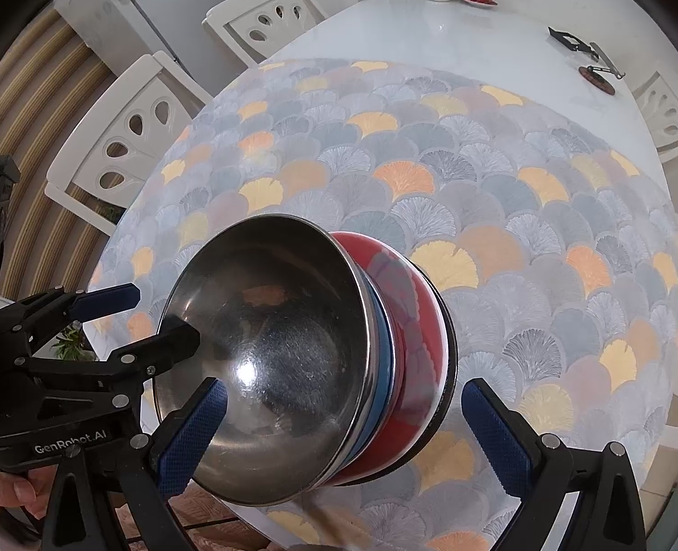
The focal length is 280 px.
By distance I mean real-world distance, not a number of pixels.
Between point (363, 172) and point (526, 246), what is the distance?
164 millimetres

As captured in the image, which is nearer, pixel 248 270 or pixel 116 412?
pixel 116 412

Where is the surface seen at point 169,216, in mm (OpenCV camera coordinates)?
(-218, -80, 308)

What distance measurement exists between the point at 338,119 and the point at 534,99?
0.902 feet

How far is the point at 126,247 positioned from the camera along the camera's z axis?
0.316 meters

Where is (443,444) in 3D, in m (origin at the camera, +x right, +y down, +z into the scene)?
(0.075, 0.119, 0.163)

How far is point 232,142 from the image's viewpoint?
1.070 ft

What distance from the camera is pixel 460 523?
0.133 m

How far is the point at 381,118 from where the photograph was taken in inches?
11.08

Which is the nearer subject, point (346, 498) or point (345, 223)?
point (346, 498)

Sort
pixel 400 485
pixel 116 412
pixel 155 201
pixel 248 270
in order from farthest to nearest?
pixel 155 201
pixel 400 485
pixel 248 270
pixel 116 412

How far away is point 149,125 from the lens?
40.8 cm

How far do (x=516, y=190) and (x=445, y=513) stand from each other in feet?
0.930

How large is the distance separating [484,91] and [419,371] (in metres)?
0.356

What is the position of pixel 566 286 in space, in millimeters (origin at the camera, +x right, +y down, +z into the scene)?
(190, 5, 177)

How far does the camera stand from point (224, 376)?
0.133m

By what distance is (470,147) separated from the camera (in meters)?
0.244

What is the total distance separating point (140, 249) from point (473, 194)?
15.49 inches

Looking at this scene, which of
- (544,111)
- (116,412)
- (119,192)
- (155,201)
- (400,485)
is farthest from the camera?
(119,192)

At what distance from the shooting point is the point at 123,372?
8.7cm

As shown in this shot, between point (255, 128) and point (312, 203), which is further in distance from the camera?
point (255, 128)

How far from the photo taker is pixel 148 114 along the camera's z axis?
1.301 ft

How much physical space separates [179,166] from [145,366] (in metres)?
0.346
